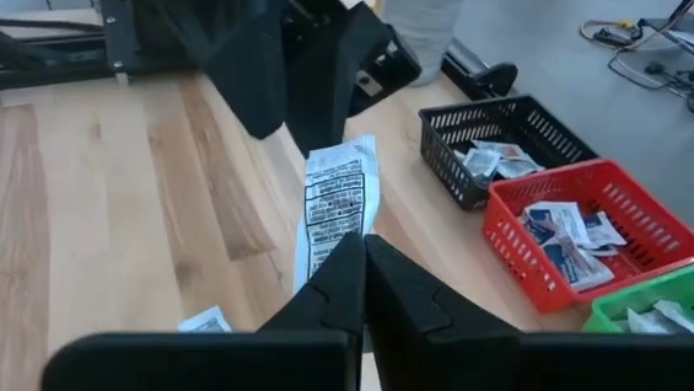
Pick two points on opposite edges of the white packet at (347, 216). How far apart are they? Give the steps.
Actual size ≈ 2.3 cm
Opposite edges: (303, 210), (374, 220)
Size in pixels = √((374 − 303)² + (220 − 210)²) = 72 px
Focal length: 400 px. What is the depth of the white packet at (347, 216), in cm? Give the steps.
Distance from the camera = focal length × actual size ÷ size in pixels = 400 × 2.3 ÷ 72 = 12.8 cm
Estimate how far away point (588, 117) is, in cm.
215.0
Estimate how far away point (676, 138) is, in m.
2.110
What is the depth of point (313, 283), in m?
0.076
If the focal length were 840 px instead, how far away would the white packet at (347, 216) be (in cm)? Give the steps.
Distance from the camera = focal length × actual size ÷ size in pixels = 840 × 2.3 ÷ 72 = 26.8 cm
